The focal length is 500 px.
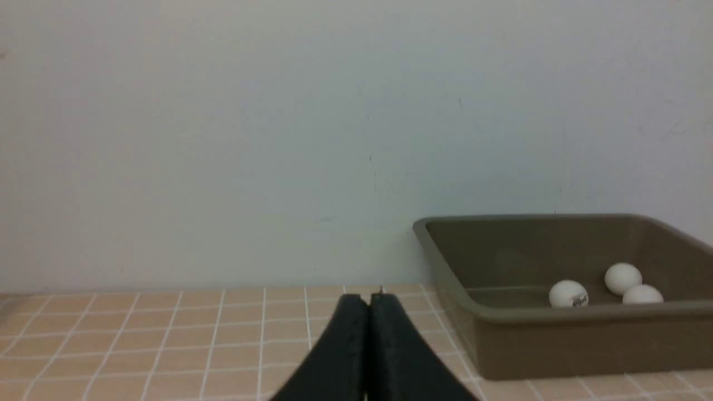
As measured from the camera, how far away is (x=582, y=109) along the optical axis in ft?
1.92

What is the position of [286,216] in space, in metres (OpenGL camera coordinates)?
(-0.087, -0.012, -0.595)

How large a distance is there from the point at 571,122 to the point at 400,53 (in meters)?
0.22

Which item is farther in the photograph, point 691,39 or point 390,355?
point 691,39

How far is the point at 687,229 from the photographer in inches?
25.67

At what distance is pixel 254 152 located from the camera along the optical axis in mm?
565

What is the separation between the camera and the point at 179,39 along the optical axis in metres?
0.52

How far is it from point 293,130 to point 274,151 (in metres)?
0.03

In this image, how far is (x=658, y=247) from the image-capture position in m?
0.59

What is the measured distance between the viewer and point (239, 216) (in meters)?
0.59

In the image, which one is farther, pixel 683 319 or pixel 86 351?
pixel 86 351

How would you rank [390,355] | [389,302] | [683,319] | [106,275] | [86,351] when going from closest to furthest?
[390,355] → [389,302] → [683,319] → [86,351] → [106,275]

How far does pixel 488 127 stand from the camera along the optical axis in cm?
58.1

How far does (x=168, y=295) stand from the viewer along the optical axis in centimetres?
59.2

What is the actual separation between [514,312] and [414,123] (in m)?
0.25

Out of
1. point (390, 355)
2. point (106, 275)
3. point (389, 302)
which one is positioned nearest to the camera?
point (390, 355)

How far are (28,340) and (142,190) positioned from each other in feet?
0.61

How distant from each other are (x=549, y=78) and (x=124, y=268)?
1.773ft

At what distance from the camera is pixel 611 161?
2.003 ft

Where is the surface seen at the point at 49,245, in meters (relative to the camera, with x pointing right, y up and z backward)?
(-0.357, -0.045, -0.583)

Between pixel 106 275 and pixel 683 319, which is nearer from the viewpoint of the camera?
pixel 683 319

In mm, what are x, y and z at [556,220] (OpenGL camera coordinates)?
(238, -17, -609)

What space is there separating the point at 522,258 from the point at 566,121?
0.17 meters
